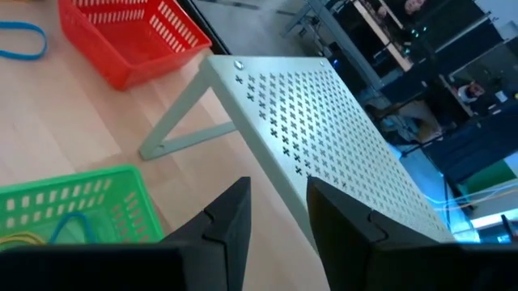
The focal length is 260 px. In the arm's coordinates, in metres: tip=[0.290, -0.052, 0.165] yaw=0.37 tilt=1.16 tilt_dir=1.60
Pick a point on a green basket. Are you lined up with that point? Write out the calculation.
Green basket: at (103, 193)
Where the gripper would land if it went straight down: (138, 275)
Offset right in the image ≈ -0.052 m
Offset up in the image ≈ 0.050 m
Image right, in the arm's axes = (cos(yaw), sin(yaw)) = (cos(0.37), sin(0.37)) = (0.932, 0.362)
Image up, in the arm's axes = (-sin(yaw), cos(yaw)) = (-0.362, 0.932)
Move = offset right · image right + offset up · image up = -0.052 · (0.932, 0.362) + 0.050 · (-0.362, 0.932) = (-0.067, 0.028) m
Goal = tip + move = (0.290, -0.052) + (-0.067, 0.028) = (0.223, -0.024) m
Length of the move = √((-0.067)² + 0.028²) = 0.073 m
Lined up (within 0.02 m)? 0.073 ≥ 0.02, so no
